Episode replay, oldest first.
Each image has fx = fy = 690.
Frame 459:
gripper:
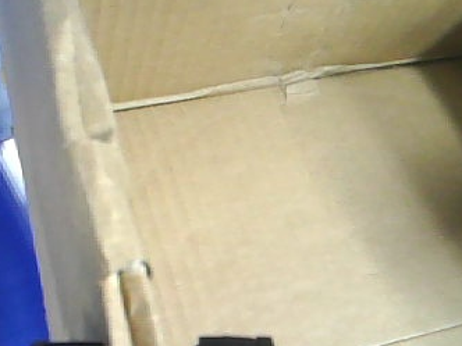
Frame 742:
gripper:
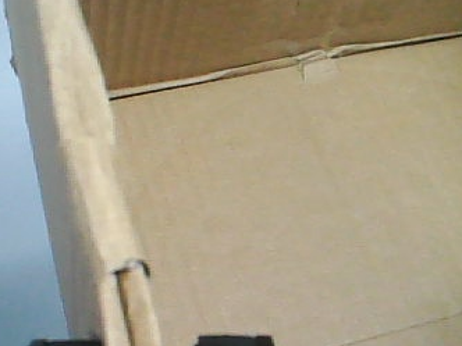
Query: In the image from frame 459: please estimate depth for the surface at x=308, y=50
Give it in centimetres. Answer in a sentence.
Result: That's 36.4 cm.
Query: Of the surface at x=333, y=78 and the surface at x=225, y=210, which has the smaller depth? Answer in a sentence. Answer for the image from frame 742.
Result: Pretty sure it's the surface at x=225, y=210.
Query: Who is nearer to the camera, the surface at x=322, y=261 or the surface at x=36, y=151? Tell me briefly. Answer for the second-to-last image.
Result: Looks like the surface at x=36, y=151.
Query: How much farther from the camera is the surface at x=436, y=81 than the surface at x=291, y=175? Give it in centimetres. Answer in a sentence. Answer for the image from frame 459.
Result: I'd say 5.7 cm.
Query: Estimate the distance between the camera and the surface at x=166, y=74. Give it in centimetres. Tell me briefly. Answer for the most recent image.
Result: About 33.8 cm from the camera.
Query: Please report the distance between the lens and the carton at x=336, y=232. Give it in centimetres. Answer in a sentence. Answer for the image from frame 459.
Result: It's roughly 34.4 cm from the lens.
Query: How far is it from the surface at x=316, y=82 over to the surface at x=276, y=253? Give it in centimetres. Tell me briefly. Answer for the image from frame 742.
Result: ~10.0 cm
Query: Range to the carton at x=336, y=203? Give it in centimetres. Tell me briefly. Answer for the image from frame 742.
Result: 33.5 cm from the camera.
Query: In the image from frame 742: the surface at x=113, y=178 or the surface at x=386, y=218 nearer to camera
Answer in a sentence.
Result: The surface at x=113, y=178 sits closer.
